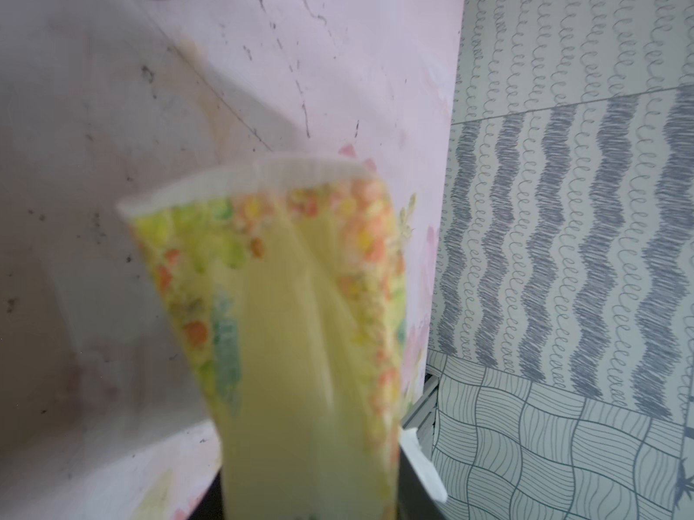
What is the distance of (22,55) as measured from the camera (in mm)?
69

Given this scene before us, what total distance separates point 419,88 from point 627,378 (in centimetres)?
40.6

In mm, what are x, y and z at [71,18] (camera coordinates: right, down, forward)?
(-82, -67, 77)

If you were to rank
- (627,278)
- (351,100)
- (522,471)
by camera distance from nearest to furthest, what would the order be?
(351,100)
(627,278)
(522,471)

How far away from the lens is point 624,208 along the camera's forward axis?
0.398 metres

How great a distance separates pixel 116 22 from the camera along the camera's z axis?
8.6 cm

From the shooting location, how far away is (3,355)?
7.2 centimetres

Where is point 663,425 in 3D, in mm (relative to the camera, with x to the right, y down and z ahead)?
(356, 177, 382)

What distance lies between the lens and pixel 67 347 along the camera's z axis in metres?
0.085

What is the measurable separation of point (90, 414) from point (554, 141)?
540 mm

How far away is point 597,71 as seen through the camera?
0.410 m

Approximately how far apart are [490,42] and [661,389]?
1.580 feet

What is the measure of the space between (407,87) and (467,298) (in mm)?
319

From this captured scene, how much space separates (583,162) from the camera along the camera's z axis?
417mm

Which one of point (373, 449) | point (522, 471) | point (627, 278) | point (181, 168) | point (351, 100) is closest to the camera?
point (373, 449)

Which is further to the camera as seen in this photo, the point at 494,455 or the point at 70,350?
the point at 494,455

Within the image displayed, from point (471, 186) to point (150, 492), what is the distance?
1.648 ft

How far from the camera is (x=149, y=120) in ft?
0.321

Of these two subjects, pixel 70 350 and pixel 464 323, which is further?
pixel 464 323

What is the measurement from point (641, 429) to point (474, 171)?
0.360 meters

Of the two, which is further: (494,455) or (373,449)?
(494,455)

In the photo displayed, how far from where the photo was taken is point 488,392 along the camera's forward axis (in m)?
0.473

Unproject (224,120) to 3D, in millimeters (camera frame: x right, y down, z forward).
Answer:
(-55, -58, 123)
